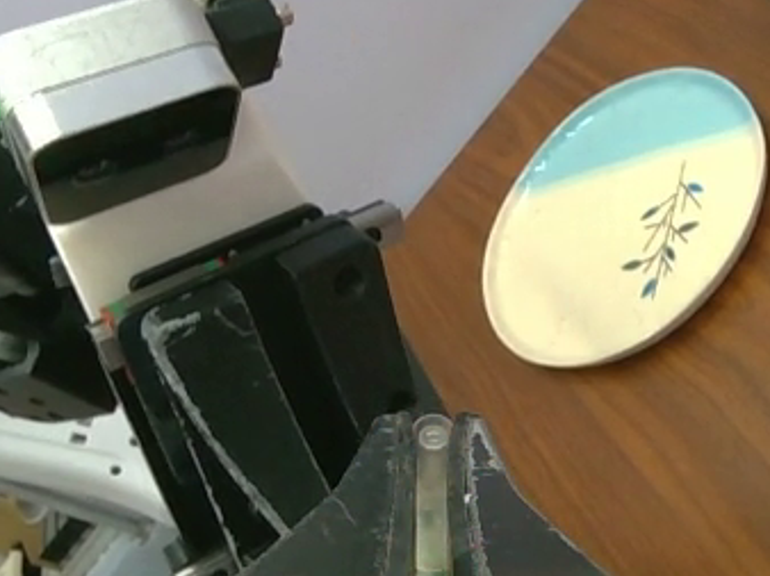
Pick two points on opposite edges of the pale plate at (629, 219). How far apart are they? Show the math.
True span ≈ 20.4 cm
Edges: (529, 359), (725, 80)
Span in pixels = √((725 - 529)² + (359 - 80)²) = 341 px
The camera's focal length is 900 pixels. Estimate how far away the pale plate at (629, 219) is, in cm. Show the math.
Distance = focal length · true span / span in pixels = 900 · 20.4 / 341 = 53.8 cm
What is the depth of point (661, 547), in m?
0.44
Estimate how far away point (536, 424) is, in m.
0.54
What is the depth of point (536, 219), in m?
0.61
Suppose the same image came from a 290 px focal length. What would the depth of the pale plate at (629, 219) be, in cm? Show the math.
Distance = focal length · true span / span in pixels = 290 · 20.4 / 341 = 17.3 cm
